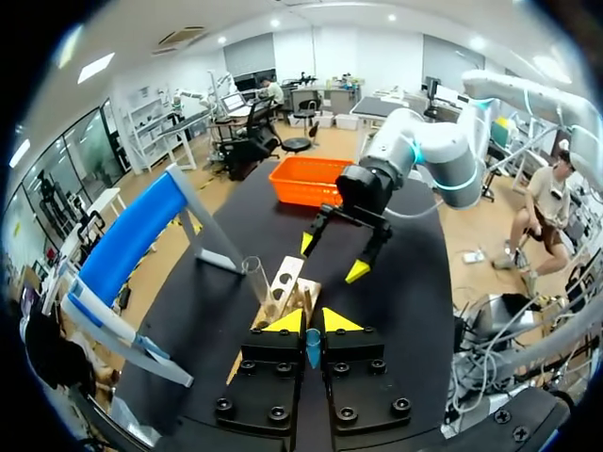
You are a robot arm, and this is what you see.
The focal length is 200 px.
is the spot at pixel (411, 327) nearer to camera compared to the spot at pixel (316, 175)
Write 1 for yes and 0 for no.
1
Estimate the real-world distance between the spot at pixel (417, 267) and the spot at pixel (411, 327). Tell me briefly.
It's about 14.8 centimetres.
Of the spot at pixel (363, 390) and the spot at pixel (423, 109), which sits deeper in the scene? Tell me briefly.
The spot at pixel (423, 109), I'd say.
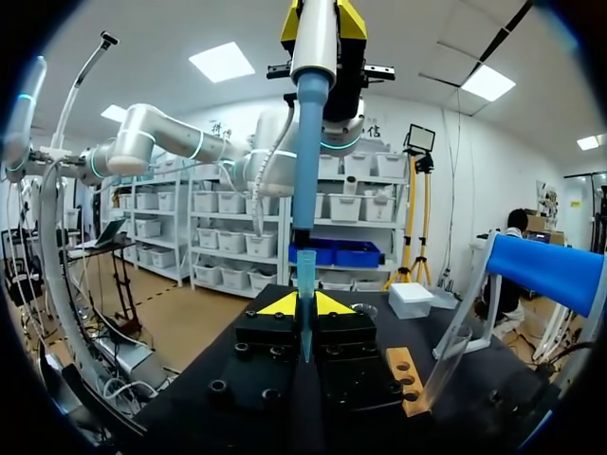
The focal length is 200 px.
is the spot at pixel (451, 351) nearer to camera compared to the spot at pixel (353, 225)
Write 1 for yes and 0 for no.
1
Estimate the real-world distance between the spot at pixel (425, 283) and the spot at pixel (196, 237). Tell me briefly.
It's about 306.8 centimetres.
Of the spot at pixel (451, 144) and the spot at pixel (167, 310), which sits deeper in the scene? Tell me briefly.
The spot at pixel (451, 144), I'd say.
